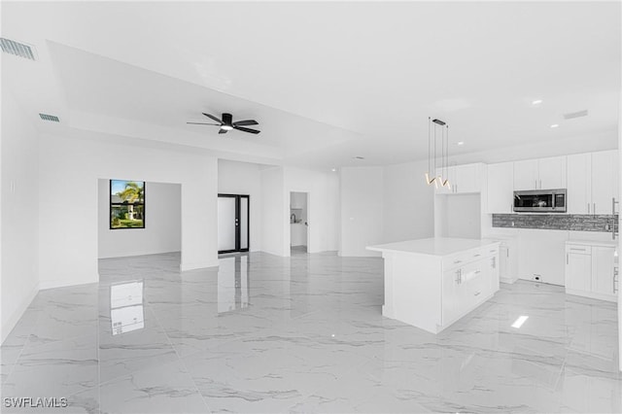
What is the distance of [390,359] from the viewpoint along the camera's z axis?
279 cm

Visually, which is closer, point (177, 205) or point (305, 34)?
point (305, 34)

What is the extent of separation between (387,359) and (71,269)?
560cm

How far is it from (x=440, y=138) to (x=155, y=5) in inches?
189

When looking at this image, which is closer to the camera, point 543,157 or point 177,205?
point 543,157

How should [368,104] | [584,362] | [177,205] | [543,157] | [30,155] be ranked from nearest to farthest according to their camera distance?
1. [584,362]
2. [368,104]
3. [30,155]
4. [543,157]
5. [177,205]

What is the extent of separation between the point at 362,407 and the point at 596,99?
4.26 meters

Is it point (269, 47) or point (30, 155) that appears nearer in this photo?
point (269, 47)

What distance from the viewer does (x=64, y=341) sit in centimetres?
315

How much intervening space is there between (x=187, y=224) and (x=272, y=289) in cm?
280

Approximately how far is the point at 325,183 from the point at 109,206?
6.16 meters

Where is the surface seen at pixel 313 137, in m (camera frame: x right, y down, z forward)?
(0.05, -1.43, 6.29)

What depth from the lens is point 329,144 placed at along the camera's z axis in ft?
19.6

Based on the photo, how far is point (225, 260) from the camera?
7887 mm

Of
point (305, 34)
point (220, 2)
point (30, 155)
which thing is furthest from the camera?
point (30, 155)

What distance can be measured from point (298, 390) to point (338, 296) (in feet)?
8.20

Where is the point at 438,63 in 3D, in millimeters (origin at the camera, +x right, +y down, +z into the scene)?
(1139, -1278, 2715)

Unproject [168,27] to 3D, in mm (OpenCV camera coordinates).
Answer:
(-1010, -1271, 2160)

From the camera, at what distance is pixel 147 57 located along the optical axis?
2549 millimetres

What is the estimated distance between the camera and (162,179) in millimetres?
6488

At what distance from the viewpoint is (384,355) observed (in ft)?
9.42

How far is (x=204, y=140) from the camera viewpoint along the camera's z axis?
6117mm

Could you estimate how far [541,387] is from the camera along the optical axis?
2355mm
